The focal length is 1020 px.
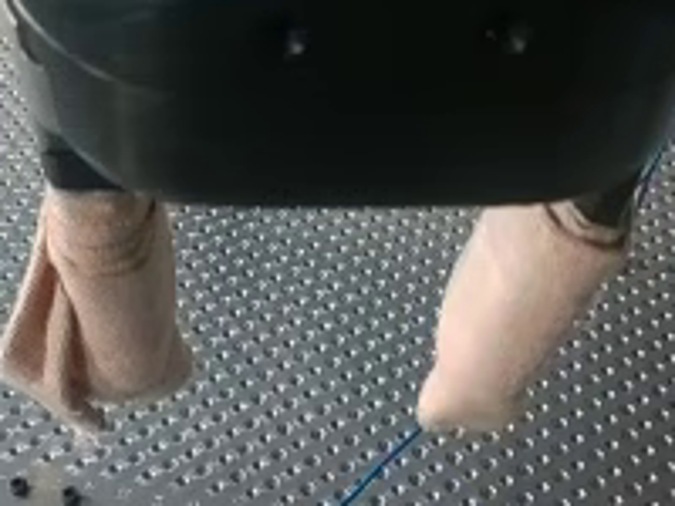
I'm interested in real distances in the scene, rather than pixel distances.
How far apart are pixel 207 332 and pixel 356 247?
135 millimetres

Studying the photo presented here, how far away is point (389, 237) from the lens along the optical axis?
745 millimetres

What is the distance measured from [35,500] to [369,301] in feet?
0.846

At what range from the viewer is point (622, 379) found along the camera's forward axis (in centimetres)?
65.4

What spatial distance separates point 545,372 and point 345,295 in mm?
139

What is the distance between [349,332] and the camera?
67.0cm

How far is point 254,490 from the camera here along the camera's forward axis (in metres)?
0.566

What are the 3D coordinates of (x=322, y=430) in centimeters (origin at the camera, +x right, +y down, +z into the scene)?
(-0.9, 10.5, 60.5)

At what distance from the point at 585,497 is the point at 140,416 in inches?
10.22

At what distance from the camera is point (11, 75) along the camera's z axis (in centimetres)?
87.7

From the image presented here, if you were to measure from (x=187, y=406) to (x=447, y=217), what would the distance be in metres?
0.261

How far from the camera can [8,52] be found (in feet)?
2.973

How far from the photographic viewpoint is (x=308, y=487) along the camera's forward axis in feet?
1.878

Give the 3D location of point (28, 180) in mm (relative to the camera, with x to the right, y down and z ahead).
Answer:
(-234, -55, 767)

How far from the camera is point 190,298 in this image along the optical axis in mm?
682

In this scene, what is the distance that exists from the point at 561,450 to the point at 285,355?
0.577 ft

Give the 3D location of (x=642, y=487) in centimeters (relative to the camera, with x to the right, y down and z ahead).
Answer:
(17.2, 13.3, 59.2)

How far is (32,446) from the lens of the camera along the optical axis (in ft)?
1.892
